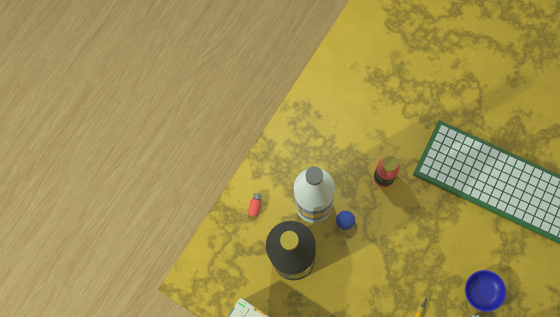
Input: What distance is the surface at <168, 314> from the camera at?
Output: Roughly 2.27 meters.
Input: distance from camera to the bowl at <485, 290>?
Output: Roughly 1.51 meters.
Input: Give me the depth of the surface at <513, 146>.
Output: Roughly 1.58 meters.
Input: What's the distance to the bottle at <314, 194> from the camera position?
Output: Roughly 1.34 meters.
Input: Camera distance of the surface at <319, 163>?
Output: Roughly 1.59 meters.
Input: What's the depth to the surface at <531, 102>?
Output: Roughly 1.60 meters.
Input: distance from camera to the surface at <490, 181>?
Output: Roughly 1.55 meters.
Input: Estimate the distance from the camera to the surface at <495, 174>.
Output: Roughly 1.55 meters.
